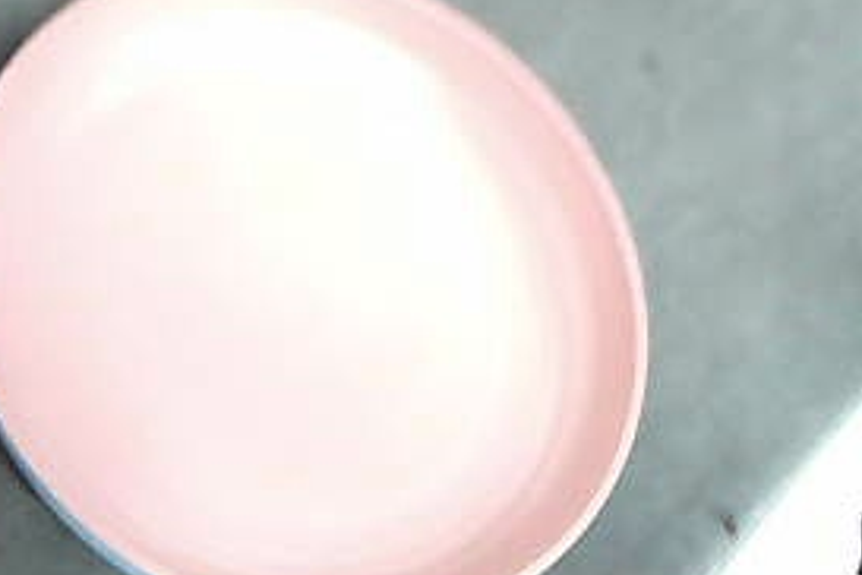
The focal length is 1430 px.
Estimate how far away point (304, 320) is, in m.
0.418
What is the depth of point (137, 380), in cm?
39.3
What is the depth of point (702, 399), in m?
0.459
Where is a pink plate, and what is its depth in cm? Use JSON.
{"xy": [298, 292], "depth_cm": 42.2}
